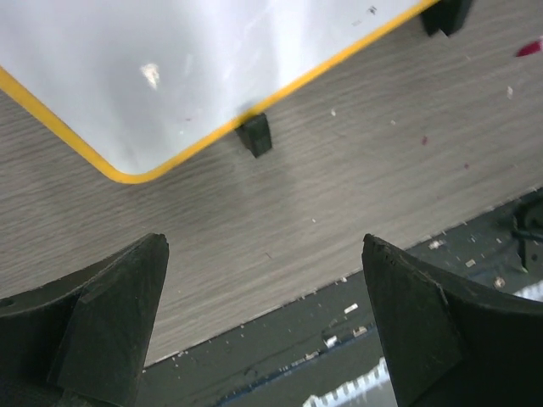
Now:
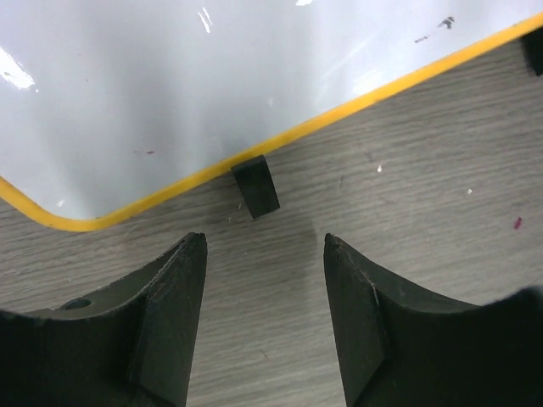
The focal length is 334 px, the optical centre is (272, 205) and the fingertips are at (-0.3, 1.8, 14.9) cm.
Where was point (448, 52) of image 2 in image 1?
[373, 28]
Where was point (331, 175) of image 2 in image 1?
[301, 121]
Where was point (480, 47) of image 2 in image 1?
[394, 22]
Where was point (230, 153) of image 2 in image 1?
[239, 114]
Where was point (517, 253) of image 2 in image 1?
[425, 161]
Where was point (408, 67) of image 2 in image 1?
[349, 41]
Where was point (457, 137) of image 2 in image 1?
[382, 85]
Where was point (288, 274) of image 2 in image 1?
[279, 196]
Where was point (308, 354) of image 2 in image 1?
[298, 251]
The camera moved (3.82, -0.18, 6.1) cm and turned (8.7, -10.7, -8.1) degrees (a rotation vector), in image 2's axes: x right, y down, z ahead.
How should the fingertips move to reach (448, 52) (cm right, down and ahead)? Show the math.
Match in image 1: (373, 28)
Lens distortion: small
Corrected for the turn = (373, 28) rotated by (-8.7, 10.7, 8.1) degrees = (458, 97)
Parallax in y = 97 - 52 = 45 px
Pixels from centre = 97 - 205 = -108 px
Depth = (focal length × move down - pixels from centre × move ahead) / parallax = (334 × (-0.18) - (-108) × 6.1) / 45 = (-60.12 - (-658.8)) / 45 = 598.68 / 45 = 13.3 cm
Right of the camera = (x - centre x) × depth / focal length = (448 - 272) × 13.3 / 334 = 7.0 cm
Down from the camera = (y - centre y) × depth / focal length = (52 - 205) × 13.3 / 334 = -6.1 cm
Offset = (right, down, depth) - fingertips = (7.0, -6.1, 13.3) - (-0.3, 1.8, 14.9) = (7.3, -7.9, -1.6) cm
If I closed now, would that point be between the fingertips? no
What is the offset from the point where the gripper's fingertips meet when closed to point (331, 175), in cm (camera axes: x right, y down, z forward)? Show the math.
Match in image 1: (301, 121)
Lens distortion: small
Corrected for the turn = (301, 121) rotated by (-8.7, 10.7, 8.1) degrees = (372, 181)
Parallax in x = 372 - 331 = 41 px
Pixels from centre = 372 - 272 = 100 px
Depth = (focal length × move right - pixels from centre × move ahead) / parallax = (334 × 3.82 - 100 × 6.1) / 41 = (1275.88 - 610) / 41 = 665.88 / 41 = 16.2 cm
Right of the camera = (x - centre x) × depth / focal length = (331 - 272) × 16.2 / 334 = 2.9 cm
Down from the camera = (y - centre y) × depth / focal length = (175 - 205) × 16.2 / 334 = -1.5 cm
Offset = (right, down, depth) - fingertips = (2.9, -1.5, 16.2) - (-0.3, 1.8, 14.9) = (3.2, -3.3, 1.3) cm
If I closed now, would that point be between the fingertips? no
